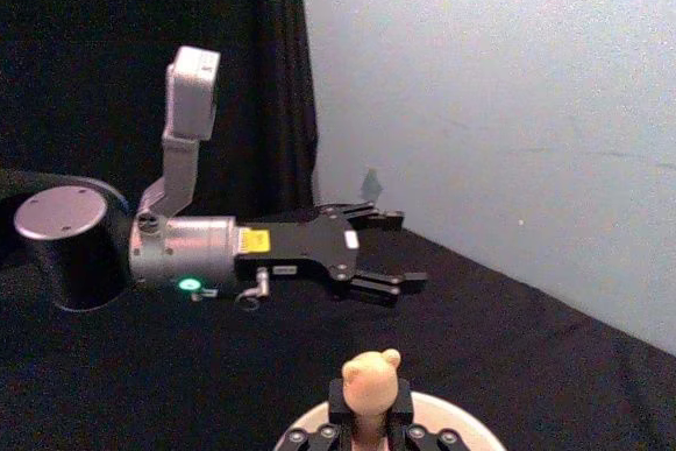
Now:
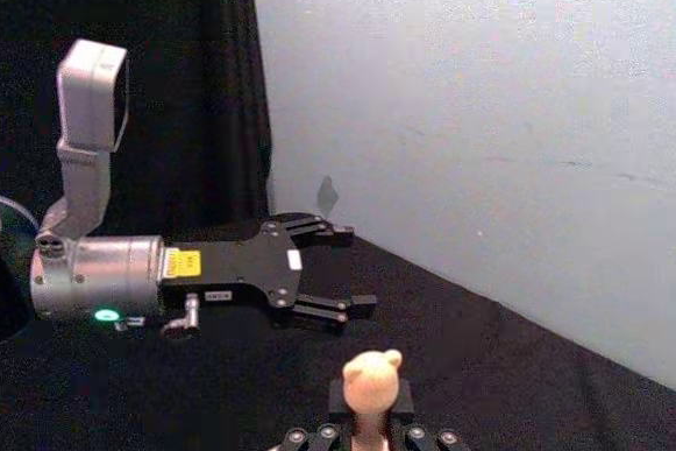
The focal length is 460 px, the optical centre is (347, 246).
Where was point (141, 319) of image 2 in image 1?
[214, 291]
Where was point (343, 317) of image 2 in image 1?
[397, 291]
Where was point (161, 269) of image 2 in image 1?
[235, 245]
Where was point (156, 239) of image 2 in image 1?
[232, 219]
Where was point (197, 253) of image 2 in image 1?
[266, 232]
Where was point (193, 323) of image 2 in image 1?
[264, 292]
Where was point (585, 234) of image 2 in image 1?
[627, 223]
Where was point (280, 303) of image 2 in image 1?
[341, 277]
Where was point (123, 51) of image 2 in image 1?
[217, 55]
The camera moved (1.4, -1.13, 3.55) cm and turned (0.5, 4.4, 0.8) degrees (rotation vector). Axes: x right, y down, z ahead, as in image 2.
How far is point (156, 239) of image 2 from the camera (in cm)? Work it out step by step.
In image 1: (232, 219)
Lens distortion: small
With the camera's turn undone = (232, 219) rotated by (-0.5, -4.4, -0.8) degrees = (193, 224)
Disparity in x = 193 − 156 = 37 px
Pixels from centre = 193 − 347 = -154 px
Depth = (focal length × move right − pixels from centre × move ahead) / disparity = (460 × 1.4 − (-154) × 3.55) / 37 = (644 − (-546.7)) / 37 = 1190.7 / 37 = 32.2 cm
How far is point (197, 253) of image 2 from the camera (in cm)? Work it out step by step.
In image 1: (266, 232)
Lens distortion: small
With the camera's turn undone = (266, 232) rotated by (-0.5, -4.4, -0.8) degrees = (229, 237)
Disparity in x = 229 − 197 = 32 px
Pixels from centre = 229 − 347 = -118 px
Depth = (focal length × move right − pixels from centre × move ahead) / disparity = (460 × 1.4 − (-118) × 3.55) / 32 = (644 − (-418.9)) / 32 = 1062.9 / 32 = 33.2 cm
